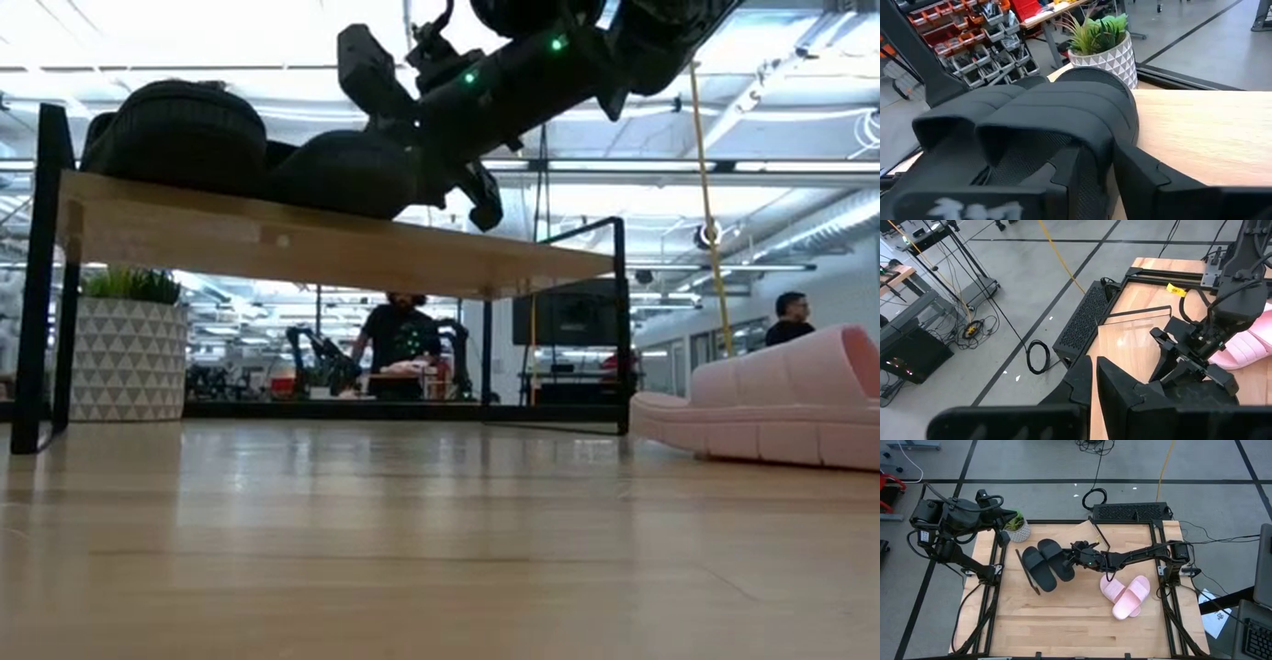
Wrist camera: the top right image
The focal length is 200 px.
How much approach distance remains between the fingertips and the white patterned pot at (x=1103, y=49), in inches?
11.6

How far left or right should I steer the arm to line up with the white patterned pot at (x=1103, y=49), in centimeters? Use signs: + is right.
+4.0

